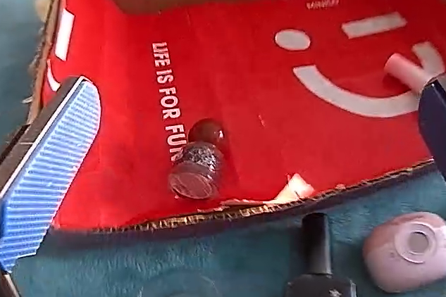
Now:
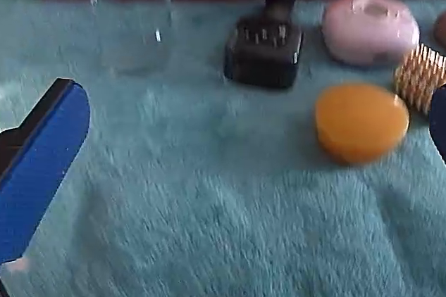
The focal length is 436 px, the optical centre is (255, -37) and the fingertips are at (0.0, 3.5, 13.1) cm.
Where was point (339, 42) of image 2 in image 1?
[386, 281]
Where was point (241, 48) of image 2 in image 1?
out of view
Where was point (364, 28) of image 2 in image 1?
[411, 269]
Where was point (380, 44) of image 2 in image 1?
[426, 278]
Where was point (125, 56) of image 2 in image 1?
out of view
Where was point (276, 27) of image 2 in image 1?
[328, 292]
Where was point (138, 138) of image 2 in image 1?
out of view
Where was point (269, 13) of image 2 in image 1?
[314, 266]
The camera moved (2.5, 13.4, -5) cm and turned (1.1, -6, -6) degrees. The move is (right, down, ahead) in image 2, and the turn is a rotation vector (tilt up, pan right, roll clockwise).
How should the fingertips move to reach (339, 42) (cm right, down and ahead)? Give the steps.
Same point in image 1: (386, 281)
Lens distortion: too large to triangulate
Depth by eye ≈ 21.0 cm
Right of the camera ≈ 4.2 cm
Down from the camera ≈ 3.9 cm
Offset = (right, down, depth) − fingertips = (4.2, 3.9, 21.0) − (0.0, 3.5, 13.1) = (4.2, 0.4, 7.9) cm
If I closed now, would that point be between the fingertips? no
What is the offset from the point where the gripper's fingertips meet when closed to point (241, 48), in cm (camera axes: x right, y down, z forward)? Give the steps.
Same point in image 1: out of view, so can't triangulate
Depth by eye ≈ 19.2 cm
Right of the camera = (x − centre x) × depth / focal length = (241 − 255) × 19.2 / 436 = -0.6 cm
Down from the camera = (y − centre y) × depth / focal length = (48 − (-37)) × 19.2 / 436 = 3.7 cm
Offset = (right, down, depth) − fingertips = (-0.6, 3.7, 19.2) − (0.0, 3.5, 13.1) = (-0.6, 0.2, 6.1) cm
If I closed now, would that point be between the fingertips? no
